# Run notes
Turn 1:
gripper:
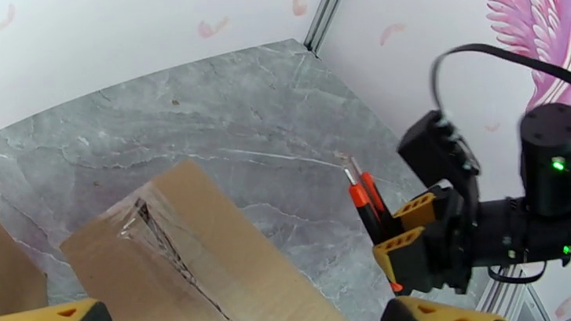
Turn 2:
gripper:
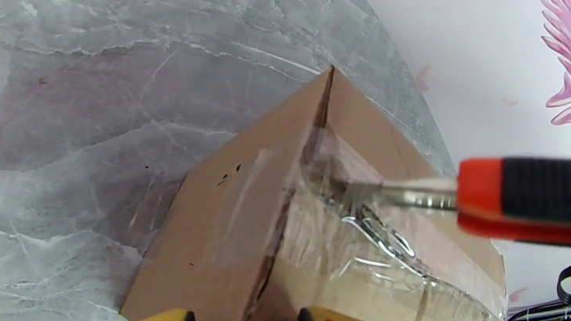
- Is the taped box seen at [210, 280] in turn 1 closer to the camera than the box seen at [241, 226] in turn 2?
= no
